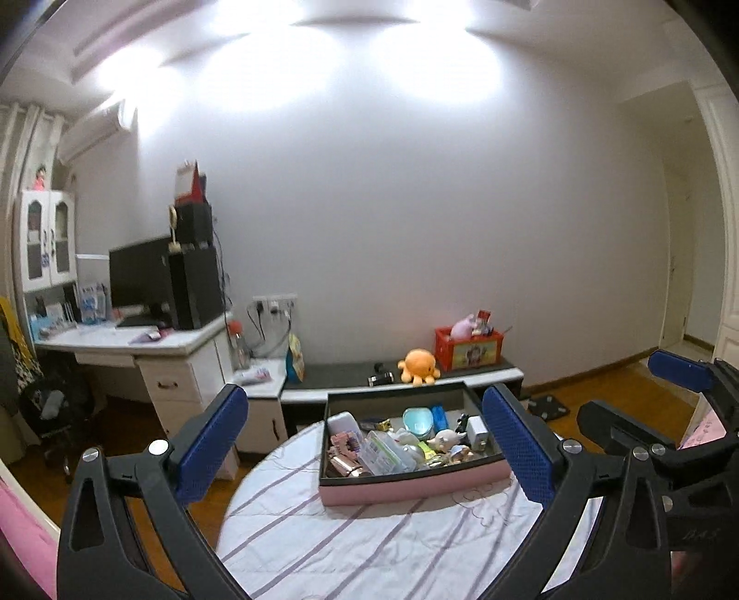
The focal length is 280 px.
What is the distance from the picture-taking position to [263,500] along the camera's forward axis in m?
0.32

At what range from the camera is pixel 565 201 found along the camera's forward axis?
1.43m

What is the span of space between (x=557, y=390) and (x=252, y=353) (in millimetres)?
2034

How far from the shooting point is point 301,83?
3.938 ft

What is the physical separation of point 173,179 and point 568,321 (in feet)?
8.73

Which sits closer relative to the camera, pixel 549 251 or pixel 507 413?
pixel 507 413

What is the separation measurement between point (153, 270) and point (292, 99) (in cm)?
118.1

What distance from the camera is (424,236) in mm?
1421

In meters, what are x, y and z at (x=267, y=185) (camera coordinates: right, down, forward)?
(-0.489, -0.606, 1.314)

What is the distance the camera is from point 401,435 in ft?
1.31

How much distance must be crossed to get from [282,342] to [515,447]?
4.833ft

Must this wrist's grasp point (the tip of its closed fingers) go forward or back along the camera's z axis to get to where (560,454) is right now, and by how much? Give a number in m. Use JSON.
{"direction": "back", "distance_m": 0.067}

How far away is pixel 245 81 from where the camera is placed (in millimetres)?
1167

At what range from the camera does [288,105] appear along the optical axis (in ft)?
4.02

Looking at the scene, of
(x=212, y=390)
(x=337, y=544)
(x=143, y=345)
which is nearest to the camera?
(x=337, y=544)

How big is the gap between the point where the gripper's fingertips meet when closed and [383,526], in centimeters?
28.8

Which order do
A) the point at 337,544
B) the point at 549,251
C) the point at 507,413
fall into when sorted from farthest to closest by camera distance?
the point at 549,251 → the point at 337,544 → the point at 507,413

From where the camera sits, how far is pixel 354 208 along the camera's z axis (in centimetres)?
137.0

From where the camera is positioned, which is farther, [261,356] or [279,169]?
[261,356]

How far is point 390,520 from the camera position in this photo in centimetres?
28.6

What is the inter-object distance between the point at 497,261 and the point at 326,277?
951 mm

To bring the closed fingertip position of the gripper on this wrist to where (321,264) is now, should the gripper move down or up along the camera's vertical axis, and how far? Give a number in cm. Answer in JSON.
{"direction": "up", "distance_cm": 23.5}

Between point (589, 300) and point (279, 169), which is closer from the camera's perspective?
point (279, 169)

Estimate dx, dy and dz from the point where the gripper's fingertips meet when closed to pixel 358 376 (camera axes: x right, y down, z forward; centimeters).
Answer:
(-1.9, 32.0, 122.7)

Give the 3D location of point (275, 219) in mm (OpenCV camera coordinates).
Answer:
(-444, -426, 1354)

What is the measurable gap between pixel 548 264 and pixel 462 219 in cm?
66.9

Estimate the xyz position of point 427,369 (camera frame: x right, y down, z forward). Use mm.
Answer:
(292, 293, 1240)
